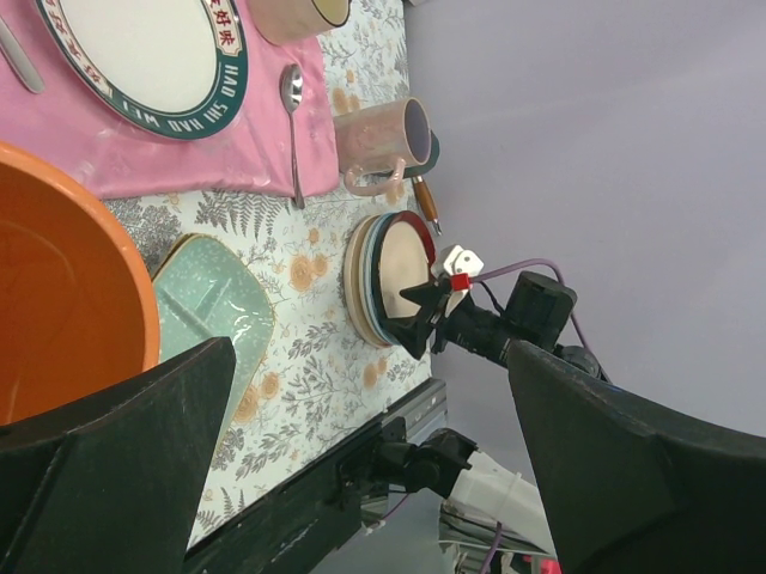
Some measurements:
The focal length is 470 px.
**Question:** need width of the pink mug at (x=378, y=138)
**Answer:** Roughly 12.9 cm

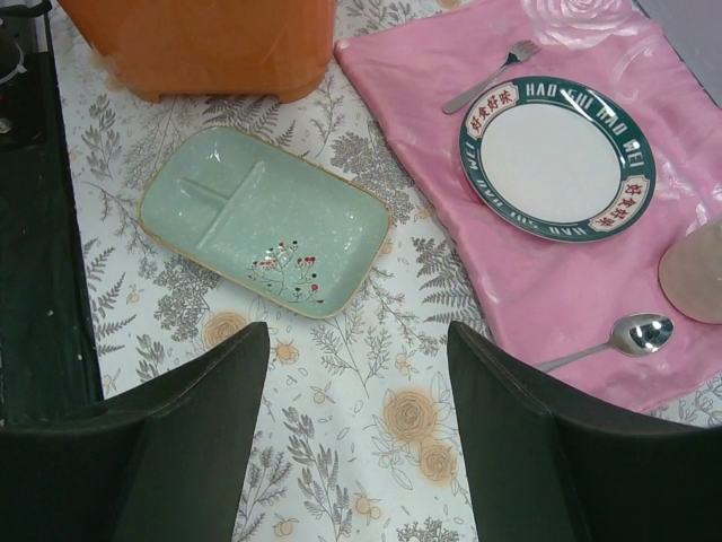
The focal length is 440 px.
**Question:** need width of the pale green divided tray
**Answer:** Roughly 13.2 cm

